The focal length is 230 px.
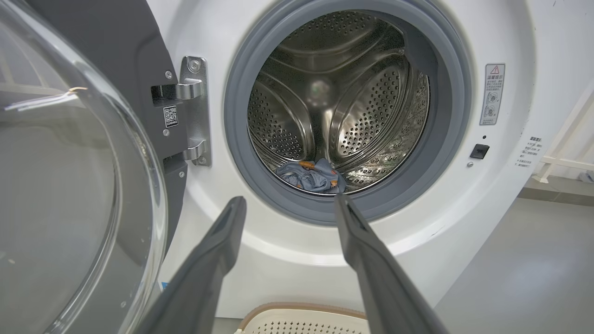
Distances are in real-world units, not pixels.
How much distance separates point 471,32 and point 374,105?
1.222 ft

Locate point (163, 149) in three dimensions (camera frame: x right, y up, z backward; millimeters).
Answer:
(-135, 12, -233)

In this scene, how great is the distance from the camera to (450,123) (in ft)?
1.005

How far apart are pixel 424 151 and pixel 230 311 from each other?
472 mm

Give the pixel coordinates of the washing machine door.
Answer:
(69, 185)

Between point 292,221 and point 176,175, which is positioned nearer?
point 176,175

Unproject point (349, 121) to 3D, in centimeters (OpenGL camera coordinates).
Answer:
(15.2, 11.1, -64.4)

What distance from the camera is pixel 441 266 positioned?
0.411 metres

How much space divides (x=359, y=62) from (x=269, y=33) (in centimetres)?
36.7

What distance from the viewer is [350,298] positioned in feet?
1.449

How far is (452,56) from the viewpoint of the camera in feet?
0.870

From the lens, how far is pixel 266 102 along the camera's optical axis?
2.011 feet

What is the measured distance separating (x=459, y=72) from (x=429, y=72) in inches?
2.24

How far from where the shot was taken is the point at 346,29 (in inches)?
20.15

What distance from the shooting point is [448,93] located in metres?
0.297

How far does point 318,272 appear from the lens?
402mm

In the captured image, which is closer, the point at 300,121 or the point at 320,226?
the point at 320,226

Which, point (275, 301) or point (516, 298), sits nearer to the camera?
point (275, 301)
